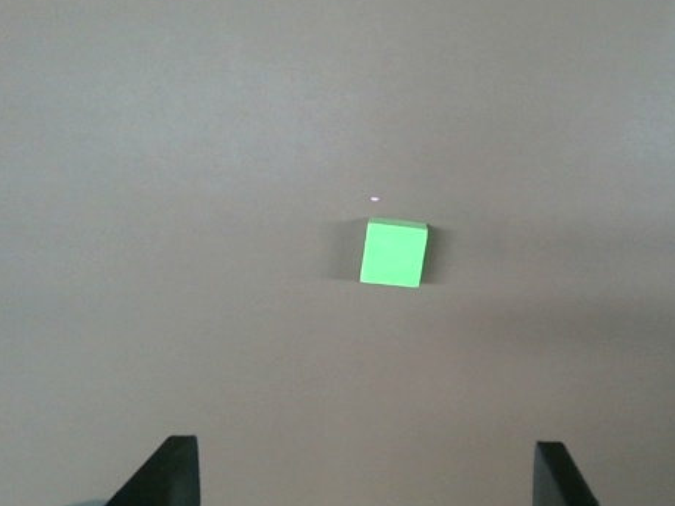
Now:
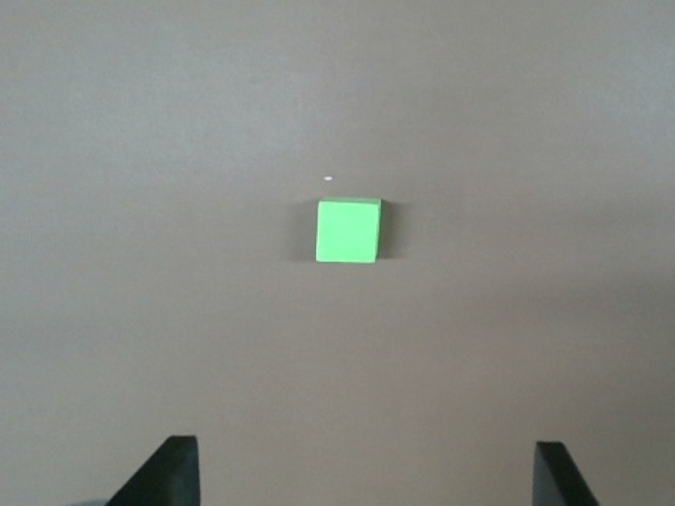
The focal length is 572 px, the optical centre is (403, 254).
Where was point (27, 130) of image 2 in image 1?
[76, 128]
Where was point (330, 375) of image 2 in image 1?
[359, 396]
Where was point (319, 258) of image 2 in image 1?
[363, 278]
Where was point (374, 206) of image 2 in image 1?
[422, 231]
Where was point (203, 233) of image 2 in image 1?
[244, 244]
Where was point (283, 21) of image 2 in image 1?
[343, 40]
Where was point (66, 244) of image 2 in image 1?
[104, 245]
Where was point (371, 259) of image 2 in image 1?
[415, 284]
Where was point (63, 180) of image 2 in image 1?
[108, 180]
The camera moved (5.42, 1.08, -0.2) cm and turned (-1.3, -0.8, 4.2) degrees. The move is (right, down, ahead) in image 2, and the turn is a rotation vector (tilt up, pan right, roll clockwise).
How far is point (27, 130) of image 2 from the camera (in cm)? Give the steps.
Match in image 1: (76, 128)
Lens distortion: small
Without the rotation = (76, 128) rotated by (1.3, 0.8, -4.2) degrees = (76, 139)
Shift in x = 76 − 27 = 49 px
Pixels from centre = 76 − 403 = -327 px
Depth = (focal length × move right − pixels from centre × move ahead) ÷ shift = (572 × 5.42 − (-327) × (-0.2)) ÷ 49 = (3100.24 − 65.4) ÷ 49 = 3034.84 ÷ 49 = 61.9 cm
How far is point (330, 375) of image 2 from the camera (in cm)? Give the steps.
Match in image 1: (359, 396)
Lens distortion: small
Without the rotation = (359, 396) rotated by (1.3, 0.8, -4.2) degrees = (377, 385)
Shift in x = 377 − 330 = 47 px
Pixels from centre = 377 − 403 = -26 px
Depth = (focal length × move right − pixels from centre × move ahead) ÷ shift = (572 × 5.42 − (-26) × (-0.2)) ÷ 47 = (3100.24 − 5.2) ÷ 47 = 3095.04 ÷ 47 = 65.9 cm
